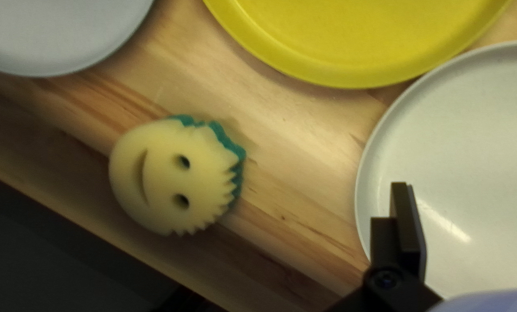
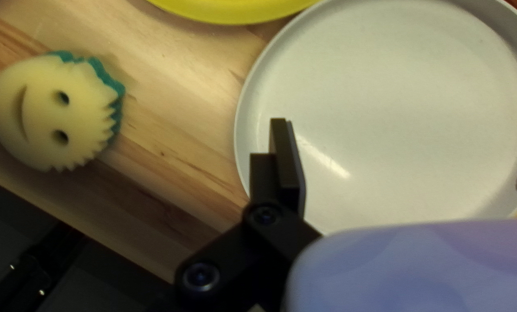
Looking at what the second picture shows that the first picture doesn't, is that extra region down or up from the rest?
Down.

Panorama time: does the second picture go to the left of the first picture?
No.

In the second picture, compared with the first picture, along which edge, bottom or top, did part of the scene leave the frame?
Top.

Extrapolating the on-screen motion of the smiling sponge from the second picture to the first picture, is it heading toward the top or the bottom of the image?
The bottom.

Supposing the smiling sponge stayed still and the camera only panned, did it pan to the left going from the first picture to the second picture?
No.

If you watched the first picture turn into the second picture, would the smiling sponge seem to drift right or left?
Left.

